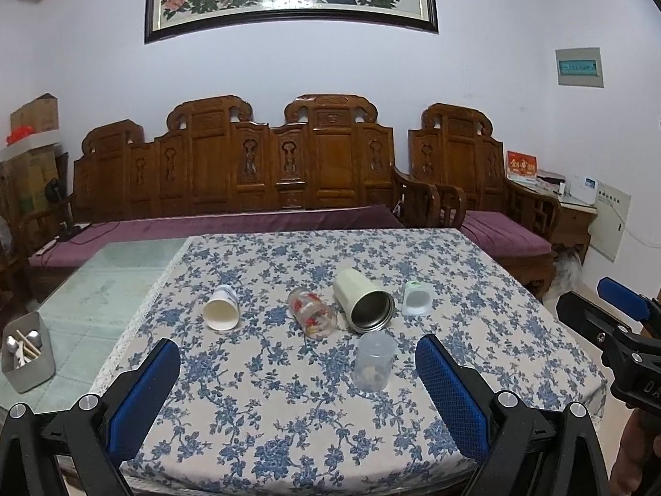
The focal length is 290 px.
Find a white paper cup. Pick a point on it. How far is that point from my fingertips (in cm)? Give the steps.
Where the fingertips would meet: at (298, 333), depth ≈ 13.1 cm
White paper cup: at (222, 308), depth ≈ 53.5 cm
Ahead = object depth − fingertip depth = 53.5 − 13.1 = 40.4 cm
Right of the fingertips ≈ -14.4 cm
Down from the fingertips ≈ 6.3 cm
Total distance = √(ahead² + right² + down²) = √(40.4² + (-14.4)² + 6.3²) = 43.3 cm
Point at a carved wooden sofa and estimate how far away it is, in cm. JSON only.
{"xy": [233, 181], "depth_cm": 158.6}
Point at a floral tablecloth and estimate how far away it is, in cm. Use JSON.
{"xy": [281, 414], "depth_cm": 37.6}
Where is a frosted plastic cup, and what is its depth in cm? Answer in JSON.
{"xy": [374, 362], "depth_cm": 37.5}
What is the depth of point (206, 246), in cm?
90.9
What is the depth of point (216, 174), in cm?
157.7
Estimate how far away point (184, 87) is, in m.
1.438
